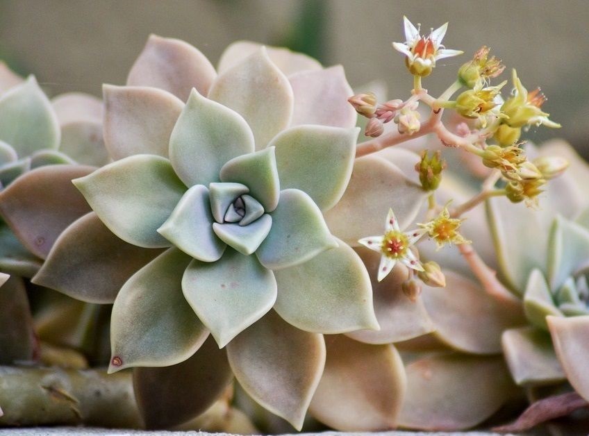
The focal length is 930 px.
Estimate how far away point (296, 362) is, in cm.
25.3
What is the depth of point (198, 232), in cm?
24.7
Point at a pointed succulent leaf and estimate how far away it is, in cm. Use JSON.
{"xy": [92, 261], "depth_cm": 26.0}
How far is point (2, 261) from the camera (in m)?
0.272
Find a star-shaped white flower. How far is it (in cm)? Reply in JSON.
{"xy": [394, 246], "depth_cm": 25.1}
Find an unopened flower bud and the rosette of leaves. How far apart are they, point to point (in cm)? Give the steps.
Unopened flower bud: pixel (430, 169), depth ≈ 26.0 cm
Rosette of leaves: pixel (228, 236), depth ≈ 24.5 cm
Difference in the image plane ≈ 5.9 cm
Depth difference = 26.0 − 24.5 = 1.5 cm
Total distance = √(difference in the image plane² + depth difference²) = √(5.9² + 1.5²) = 6.1 cm
